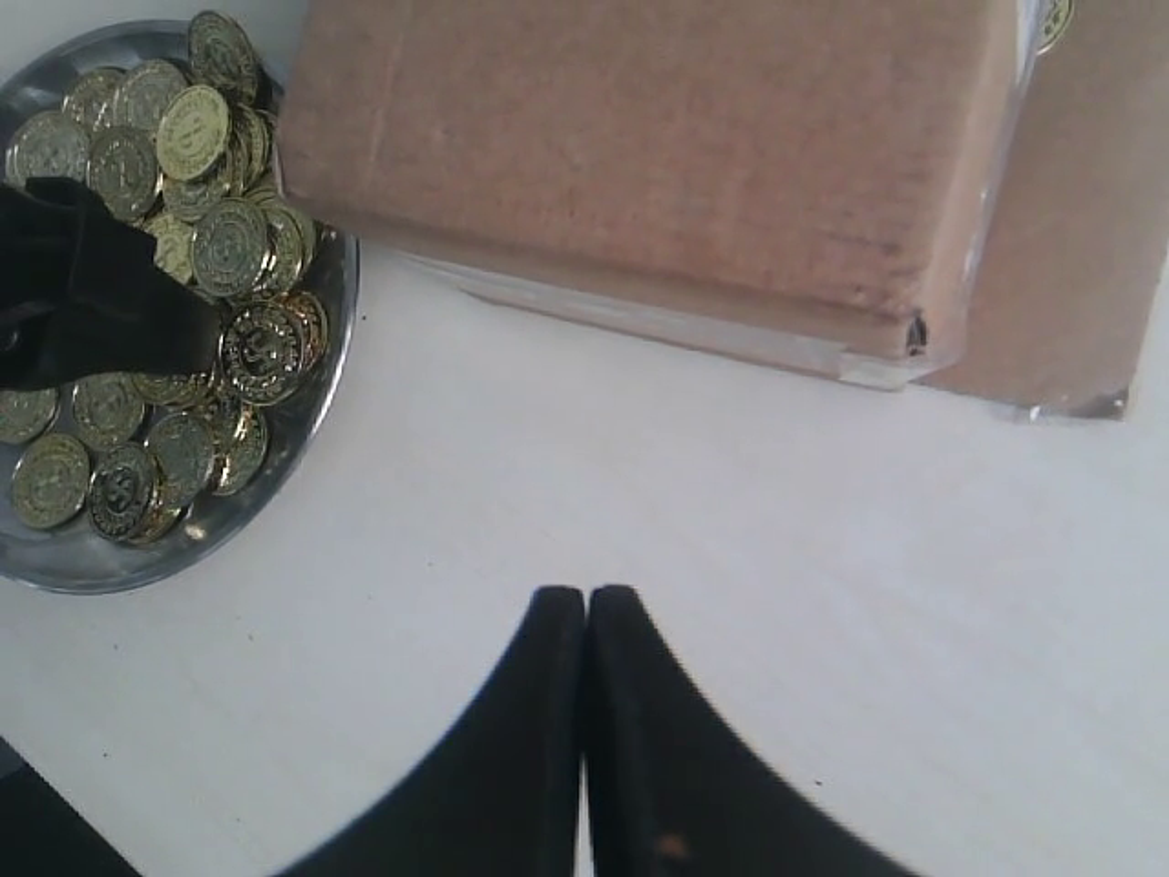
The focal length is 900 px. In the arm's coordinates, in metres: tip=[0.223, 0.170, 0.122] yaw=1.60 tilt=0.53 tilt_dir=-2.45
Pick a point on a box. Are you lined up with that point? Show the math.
Box: at (757, 181)
Spot straight below the gripper: (739, 548)
Error right in the image ≈ 0.018 m
Error up in the image ≈ 0.073 m
Image right, in the arm's axes = (cos(yaw), sin(yaw)) = (cos(1.60), sin(1.60)) = (-0.029, 1.000)
Image up, in the arm's axes = (-sin(yaw), cos(yaw)) = (-1.000, -0.029)
Move = error right × image right + error up × image up = 0.018 × (-0.029, 1.000) + 0.073 × (-1.000, -0.029) = (-0.074, 0.016) m
New position = tip + move = (0.223, 0.170) + (-0.074, 0.016) = (0.149, 0.186) m
Distance to move = √((-0.074)² + 0.016²) = 0.076 m
Lined up (within 0.02 m)? 0.076 ≥ 0.02, so no
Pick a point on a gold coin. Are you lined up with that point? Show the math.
Gold coin: at (196, 123)
Spot straight below the gripper: (739, 548)
Error right in the image ≈ -0.192 m
Error up in the image ≈ 0.140 m
Image right, in the arm's axes = (cos(yaw), sin(yaw)) = (cos(1.60), sin(1.60)) = (-0.029, 1.000)
Image up, in the arm's axes = (-sin(yaw), cos(yaw)) = (-1.000, -0.029)
Move = error right × image right + error up × image up = -0.192 × (-0.029, 1.000) + 0.140 × (-1.000, -0.029) = (-0.134, -0.196) m
New position = tip + move = (0.223, 0.170) + (-0.134, -0.196) = (0.089, -0.026) m
Distance to move = √((-0.134)² + (-0.196)²) = 0.237 m
Lined up (within 0.02 m)? 0.237 ≥ 0.02, so no
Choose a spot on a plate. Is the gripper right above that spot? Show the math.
Plate: at (70, 558)
Spot straight below the gripper: (739, 548)
Error right in the image ≈ -0.227 m
Error up in the image ≈ -0.012 m
Image right, in the arm's axes = (cos(yaw), sin(yaw)) = (cos(1.60), sin(1.60)) = (-0.029, 1.000)
Image up, in the arm's axes = (-sin(yaw), cos(yaw)) = (-1.000, -0.029)
Move = error right × image right + error up × image up = -0.227 × (-0.029, 1.000) + (-0.012) × (-1.000, -0.029) = (0.019, -0.227) m
New position = tip + move = (0.223, 0.170) + (0.019, -0.227) = (0.242, -0.057) m
Distance to move = √(0.019² + (-0.227)²) = 0.228 m
Lined up (within 0.02 m)? 0.228 ≥ 0.02, so no
